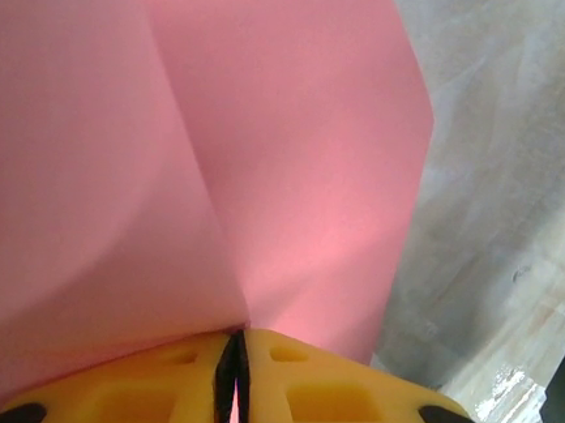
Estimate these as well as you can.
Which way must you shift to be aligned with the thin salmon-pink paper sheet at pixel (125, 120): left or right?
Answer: Left, as far as I can tell.
